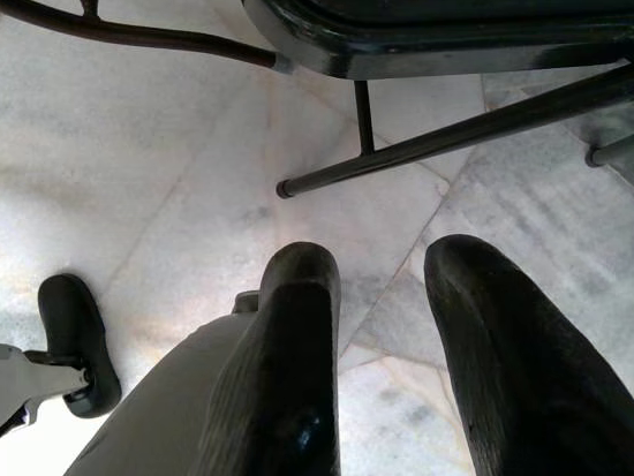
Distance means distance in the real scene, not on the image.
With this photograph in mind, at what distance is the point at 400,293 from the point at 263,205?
22.7 cm

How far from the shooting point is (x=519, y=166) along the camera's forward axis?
668 mm

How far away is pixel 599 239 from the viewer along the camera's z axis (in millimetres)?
681

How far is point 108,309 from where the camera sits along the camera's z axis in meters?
0.621

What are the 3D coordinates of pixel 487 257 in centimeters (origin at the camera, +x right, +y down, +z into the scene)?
(3.0, 0.3, 8.2)

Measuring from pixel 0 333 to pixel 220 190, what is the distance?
1.145 feet

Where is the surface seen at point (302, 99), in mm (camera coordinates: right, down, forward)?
(-20, -189, 625)

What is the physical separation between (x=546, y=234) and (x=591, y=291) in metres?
0.111

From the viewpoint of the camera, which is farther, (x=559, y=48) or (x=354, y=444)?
(x=354, y=444)

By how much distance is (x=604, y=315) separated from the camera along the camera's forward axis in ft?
2.245

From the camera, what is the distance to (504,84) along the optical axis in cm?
61.7

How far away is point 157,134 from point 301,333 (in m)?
0.616

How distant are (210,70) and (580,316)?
0.642m

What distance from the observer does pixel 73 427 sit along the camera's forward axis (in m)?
0.617

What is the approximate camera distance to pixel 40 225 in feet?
2.022

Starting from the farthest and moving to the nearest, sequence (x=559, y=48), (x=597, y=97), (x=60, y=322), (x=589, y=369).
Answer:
(x=60, y=322)
(x=597, y=97)
(x=559, y=48)
(x=589, y=369)

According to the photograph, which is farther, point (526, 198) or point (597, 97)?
point (526, 198)

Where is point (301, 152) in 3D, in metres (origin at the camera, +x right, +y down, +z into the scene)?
(-0.022, -0.116, 0.624)

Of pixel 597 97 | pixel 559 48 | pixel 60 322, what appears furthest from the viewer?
pixel 60 322

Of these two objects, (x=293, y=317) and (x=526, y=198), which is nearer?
(x=293, y=317)

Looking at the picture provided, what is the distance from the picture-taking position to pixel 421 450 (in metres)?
0.655

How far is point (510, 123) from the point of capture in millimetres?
332

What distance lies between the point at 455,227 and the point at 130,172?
459mm
